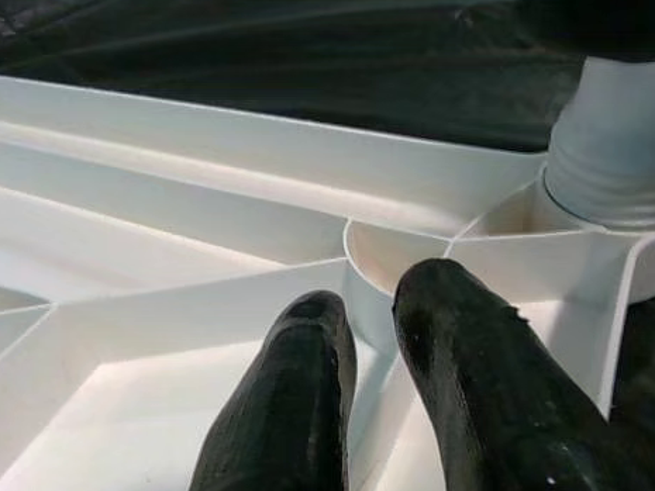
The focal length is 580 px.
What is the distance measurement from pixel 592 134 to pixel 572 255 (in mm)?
39

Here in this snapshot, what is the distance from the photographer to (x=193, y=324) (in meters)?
0.190

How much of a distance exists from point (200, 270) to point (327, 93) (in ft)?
0.454

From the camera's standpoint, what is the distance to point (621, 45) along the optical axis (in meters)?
0.136

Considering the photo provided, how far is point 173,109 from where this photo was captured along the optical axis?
264 mm

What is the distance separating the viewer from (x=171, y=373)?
0.192 metres

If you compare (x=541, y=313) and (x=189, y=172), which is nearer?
(x=541, y=313)

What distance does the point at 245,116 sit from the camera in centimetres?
24.7

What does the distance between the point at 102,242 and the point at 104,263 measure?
0.048 feet

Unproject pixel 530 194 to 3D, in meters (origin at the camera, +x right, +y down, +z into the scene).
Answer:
(0.071, -0.018, 0.200)

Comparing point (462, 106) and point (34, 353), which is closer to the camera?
point (34, 353)

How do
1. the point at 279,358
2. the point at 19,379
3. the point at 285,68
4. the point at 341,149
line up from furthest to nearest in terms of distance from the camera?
the point at 285,68 → the point at 341,149 → the point at 19,379 → the point at 279,358

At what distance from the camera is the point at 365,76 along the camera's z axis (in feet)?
1.063

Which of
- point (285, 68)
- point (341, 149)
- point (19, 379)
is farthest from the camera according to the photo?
point (285, 68)

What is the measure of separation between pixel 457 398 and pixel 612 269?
0.134m

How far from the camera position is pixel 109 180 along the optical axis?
253 mm

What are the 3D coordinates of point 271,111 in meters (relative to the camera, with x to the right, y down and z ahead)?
(-0.030, -0.074, 0.312)

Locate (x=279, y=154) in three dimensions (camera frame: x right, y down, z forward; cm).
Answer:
(-2.1, -4.1, 25.2)

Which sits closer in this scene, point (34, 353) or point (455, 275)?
point (455, 275)

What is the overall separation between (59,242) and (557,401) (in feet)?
0.797

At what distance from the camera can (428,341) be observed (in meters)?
0.086

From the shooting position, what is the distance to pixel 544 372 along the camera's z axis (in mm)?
66

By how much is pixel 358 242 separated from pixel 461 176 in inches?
2.00
